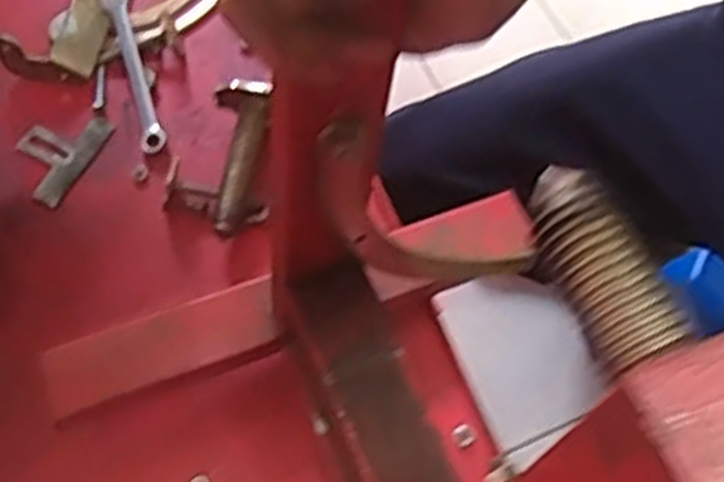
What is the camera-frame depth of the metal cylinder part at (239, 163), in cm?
57.6
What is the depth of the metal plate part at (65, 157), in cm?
60.7
